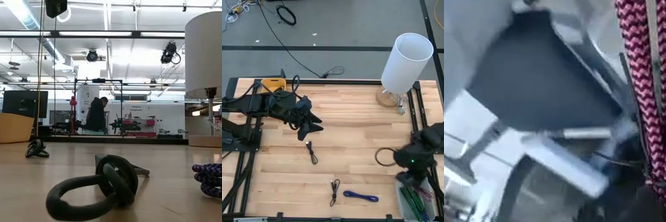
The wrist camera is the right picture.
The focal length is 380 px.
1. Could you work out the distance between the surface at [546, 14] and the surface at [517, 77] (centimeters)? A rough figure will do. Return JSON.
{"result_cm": 22}
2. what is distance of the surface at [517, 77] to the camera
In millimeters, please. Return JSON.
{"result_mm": 1110}
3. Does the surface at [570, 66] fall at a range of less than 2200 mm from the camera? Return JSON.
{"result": true}
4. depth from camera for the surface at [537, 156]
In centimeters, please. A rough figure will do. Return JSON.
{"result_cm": 85}
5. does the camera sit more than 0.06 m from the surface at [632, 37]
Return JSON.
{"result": true}
